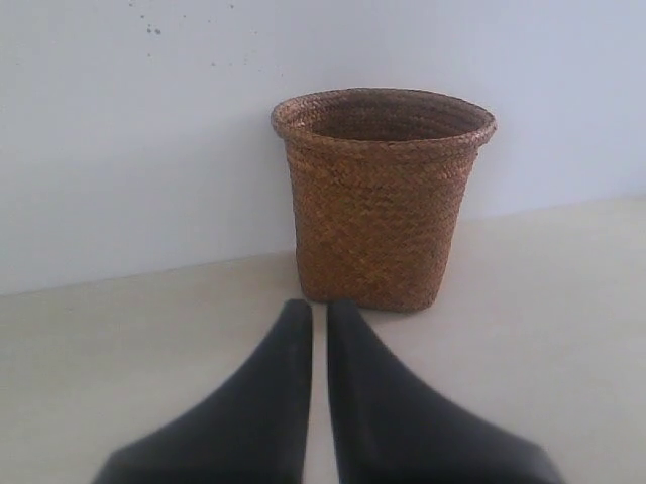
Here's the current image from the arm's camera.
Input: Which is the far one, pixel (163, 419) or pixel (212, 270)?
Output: Pixel (212, 270)
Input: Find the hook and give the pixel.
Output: Not in view
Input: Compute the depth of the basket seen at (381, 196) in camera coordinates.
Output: 50.0 cm
